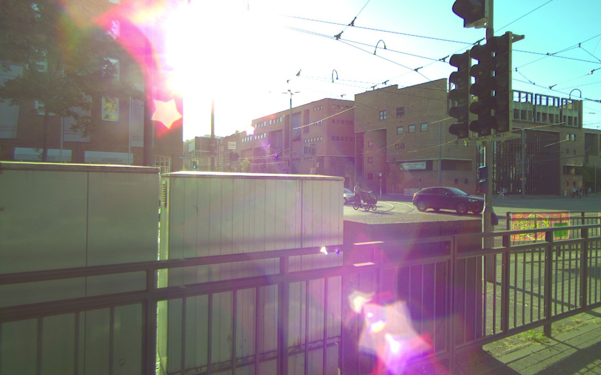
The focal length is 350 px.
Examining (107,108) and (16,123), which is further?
(107,108)

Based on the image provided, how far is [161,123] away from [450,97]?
25132 mm

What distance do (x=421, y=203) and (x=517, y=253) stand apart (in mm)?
15015

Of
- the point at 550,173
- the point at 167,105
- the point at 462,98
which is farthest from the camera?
the point at 550,173

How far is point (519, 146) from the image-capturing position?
5929 centimetres

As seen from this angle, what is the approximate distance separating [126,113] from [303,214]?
1701 cm

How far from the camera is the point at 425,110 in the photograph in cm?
6486

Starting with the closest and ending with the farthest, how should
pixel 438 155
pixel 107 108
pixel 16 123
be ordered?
pixel 16 123 < pixel 107 108 < pixel 438 155

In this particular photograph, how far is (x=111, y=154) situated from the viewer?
24.9m

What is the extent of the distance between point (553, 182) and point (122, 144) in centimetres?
8399

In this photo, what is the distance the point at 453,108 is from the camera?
557 centimetres

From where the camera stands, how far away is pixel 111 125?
82.5 ft

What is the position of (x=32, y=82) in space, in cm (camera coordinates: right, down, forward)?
(-870, -330, 1114)

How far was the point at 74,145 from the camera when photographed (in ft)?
78.4

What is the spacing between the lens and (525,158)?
58.9 metres

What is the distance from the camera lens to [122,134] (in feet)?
83.8

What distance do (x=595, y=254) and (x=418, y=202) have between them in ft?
64.1

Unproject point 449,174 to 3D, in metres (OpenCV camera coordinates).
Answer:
(26.49, -2.29, 63.31)

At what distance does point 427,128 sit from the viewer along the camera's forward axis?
64.6 metres

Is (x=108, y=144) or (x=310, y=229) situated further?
(x=108, y=144)

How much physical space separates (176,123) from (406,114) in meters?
51.3

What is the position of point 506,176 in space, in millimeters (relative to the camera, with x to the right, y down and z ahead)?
(38212, -1910, 66284)

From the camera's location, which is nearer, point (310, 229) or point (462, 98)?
point (462, 98)
